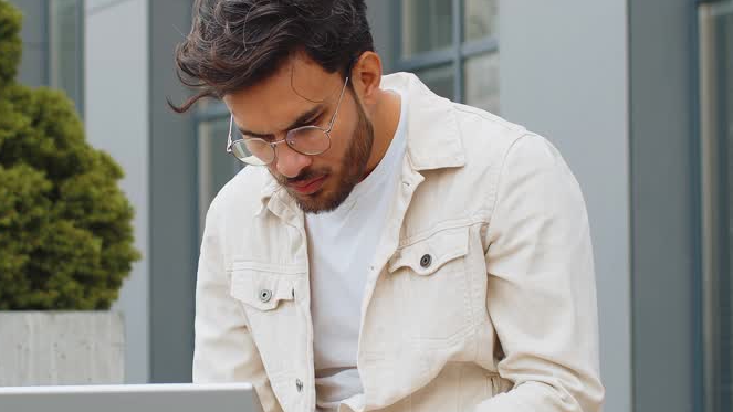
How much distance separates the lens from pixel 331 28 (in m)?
2.79

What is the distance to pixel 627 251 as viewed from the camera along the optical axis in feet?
22.1

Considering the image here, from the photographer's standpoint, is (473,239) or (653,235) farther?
(653,235)

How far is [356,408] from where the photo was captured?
283 centimetres

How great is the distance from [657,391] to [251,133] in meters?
4.28

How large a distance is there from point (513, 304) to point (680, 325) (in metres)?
4.32

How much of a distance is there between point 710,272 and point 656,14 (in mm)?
1091

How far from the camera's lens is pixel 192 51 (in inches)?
109

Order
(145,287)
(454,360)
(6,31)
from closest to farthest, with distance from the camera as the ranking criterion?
(454,360) < (6,31) < (145,287)

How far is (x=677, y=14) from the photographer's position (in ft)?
22.8

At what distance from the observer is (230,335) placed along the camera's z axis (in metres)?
3.15

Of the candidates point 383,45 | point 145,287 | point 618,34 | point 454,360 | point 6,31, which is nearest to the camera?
point 454,360

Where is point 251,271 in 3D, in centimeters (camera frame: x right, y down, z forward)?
(-21, 12, 305)

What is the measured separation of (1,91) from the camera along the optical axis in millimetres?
5381

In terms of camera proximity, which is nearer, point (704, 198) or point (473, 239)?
point (473, 239)

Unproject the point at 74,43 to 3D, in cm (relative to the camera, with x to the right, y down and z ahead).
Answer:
(-213, -119, 1210)

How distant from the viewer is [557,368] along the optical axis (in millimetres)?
2686

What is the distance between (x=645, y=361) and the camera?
22.3 ft

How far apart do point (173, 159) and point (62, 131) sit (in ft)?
16.7

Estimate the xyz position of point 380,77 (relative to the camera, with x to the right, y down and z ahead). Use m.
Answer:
(0.03, -0.23, 3.04)

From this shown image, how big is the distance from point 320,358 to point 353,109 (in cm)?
46

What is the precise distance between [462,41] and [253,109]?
18.1ft
